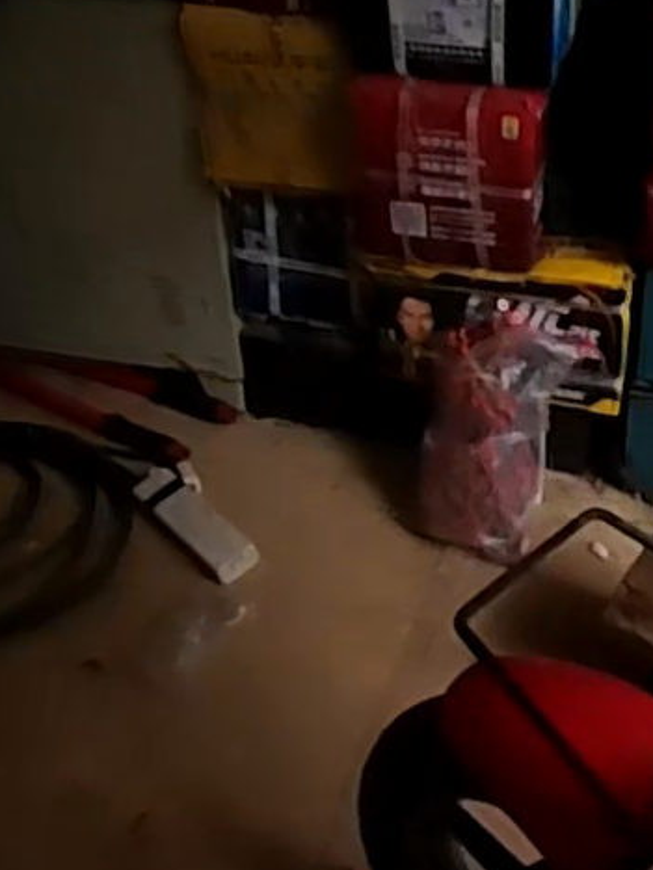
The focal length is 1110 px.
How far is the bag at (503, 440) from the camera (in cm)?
126.3
